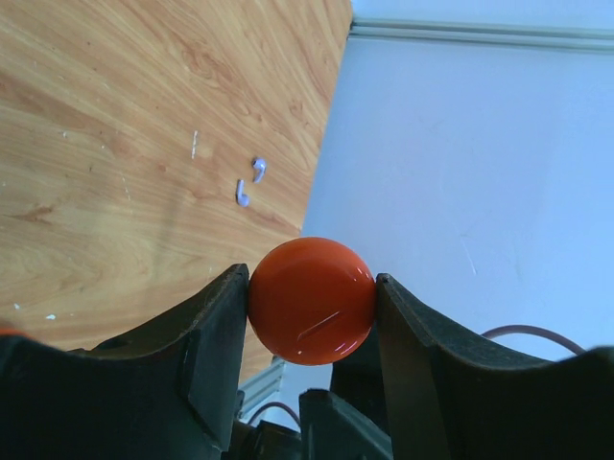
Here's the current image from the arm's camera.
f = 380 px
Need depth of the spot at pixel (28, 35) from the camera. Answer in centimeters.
20.0 cm
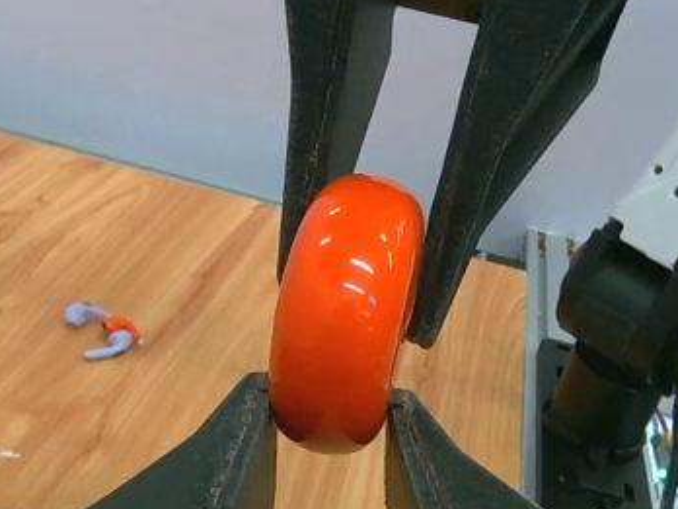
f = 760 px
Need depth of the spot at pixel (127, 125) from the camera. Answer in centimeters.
84.2 cm
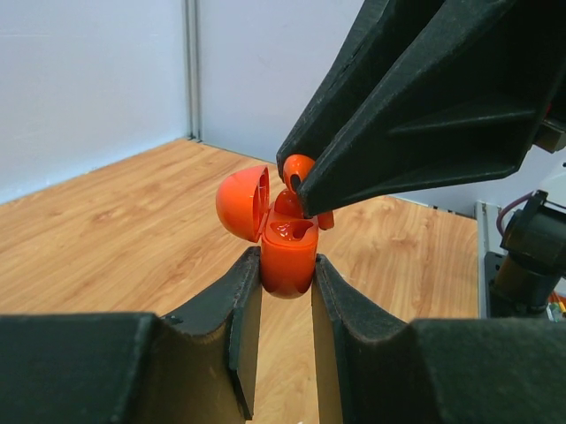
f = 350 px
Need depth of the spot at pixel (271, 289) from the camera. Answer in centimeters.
12.4 cm
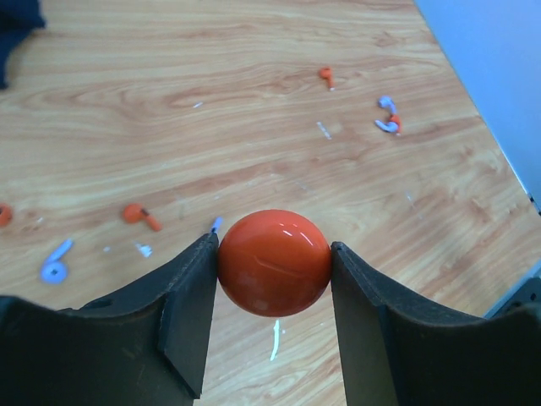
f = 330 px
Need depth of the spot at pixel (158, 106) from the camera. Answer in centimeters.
32.1 cm
